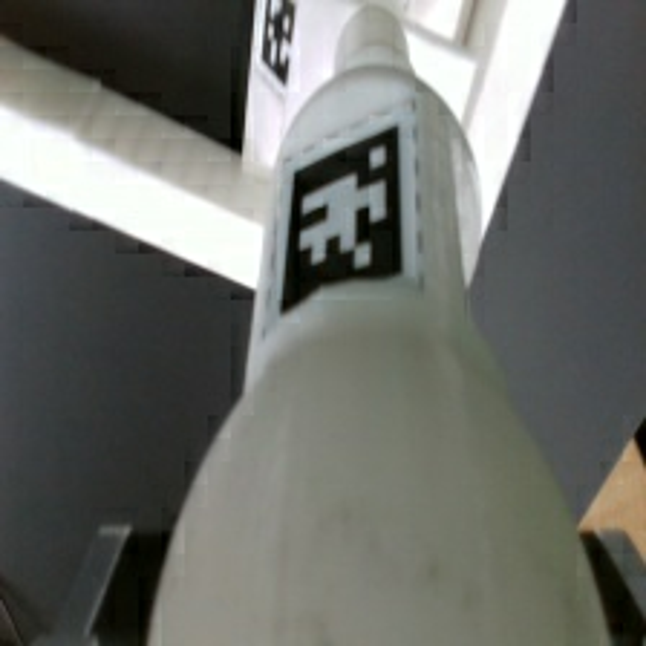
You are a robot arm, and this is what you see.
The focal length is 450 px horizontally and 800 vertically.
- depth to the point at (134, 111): 20 cm.
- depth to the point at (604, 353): 26 cm.
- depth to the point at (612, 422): 28 cm.
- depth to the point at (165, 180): 19 cm.
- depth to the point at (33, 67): 20 cm.
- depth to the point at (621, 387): 27 cm.
